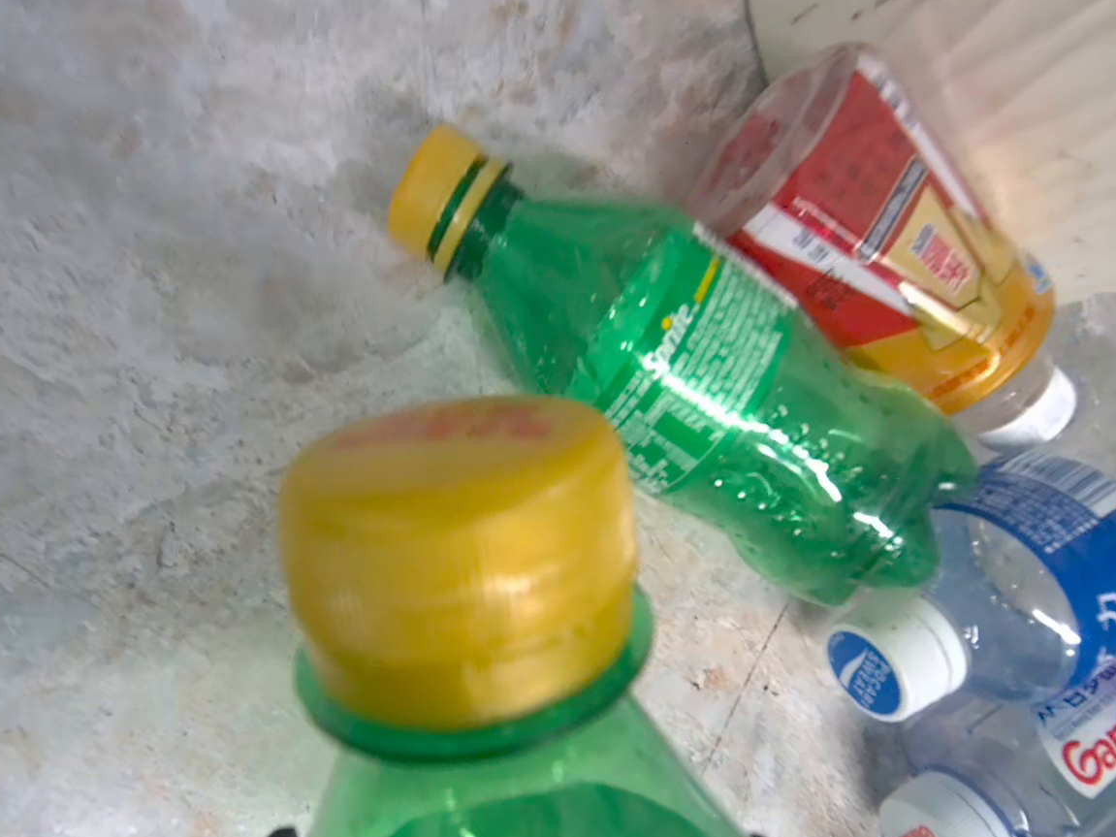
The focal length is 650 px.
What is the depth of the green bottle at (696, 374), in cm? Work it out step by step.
Real size ≈ 16.0 cm
Opposite edges: (416, 154), (936, 564)
Size in the image = √((936 − 416)² + (564 − 154)²) = 662 px
Depth = focal length × real size / size in the image = 650 × 16.0 / 662 = 15.7 cm
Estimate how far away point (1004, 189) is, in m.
0.19
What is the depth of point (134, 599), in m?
0.17
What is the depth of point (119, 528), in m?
0.17
